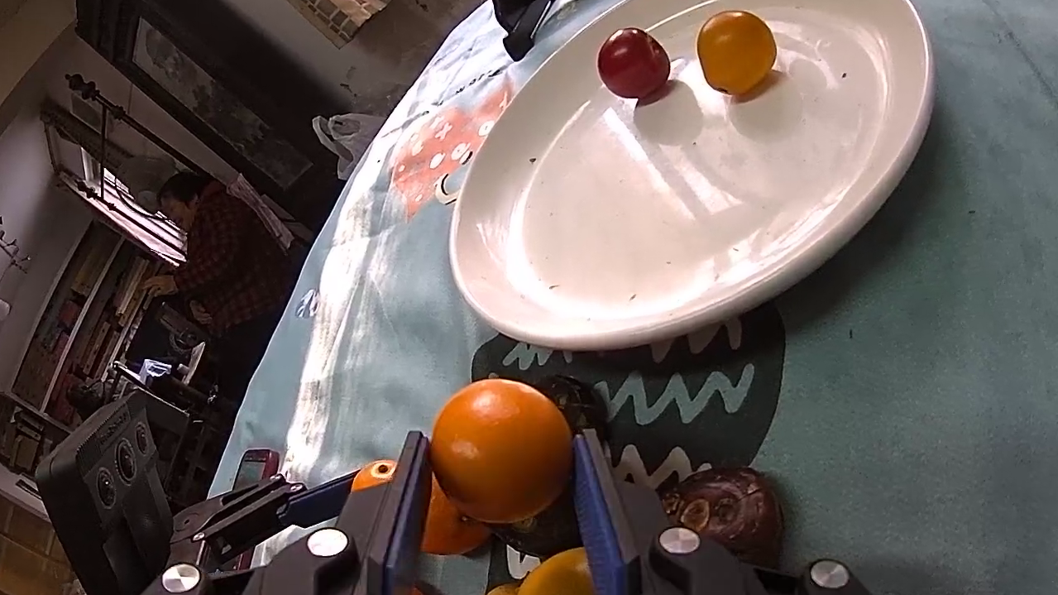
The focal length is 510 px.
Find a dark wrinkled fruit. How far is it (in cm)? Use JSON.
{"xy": [734, 507], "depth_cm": 11.8}
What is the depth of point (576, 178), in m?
0.27
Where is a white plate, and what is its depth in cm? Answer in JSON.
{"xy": [605, 219], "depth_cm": 23.4}
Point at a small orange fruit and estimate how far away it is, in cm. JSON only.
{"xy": [500, 448], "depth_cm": 10.8}
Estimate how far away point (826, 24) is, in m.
0.18
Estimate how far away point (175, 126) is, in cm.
166.6
